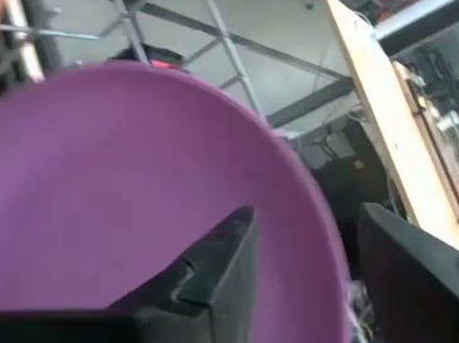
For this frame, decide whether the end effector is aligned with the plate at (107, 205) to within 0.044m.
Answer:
No
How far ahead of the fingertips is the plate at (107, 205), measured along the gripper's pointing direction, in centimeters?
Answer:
6.5
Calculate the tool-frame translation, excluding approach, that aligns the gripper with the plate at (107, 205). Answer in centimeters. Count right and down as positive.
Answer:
[-8.7, 3.0]
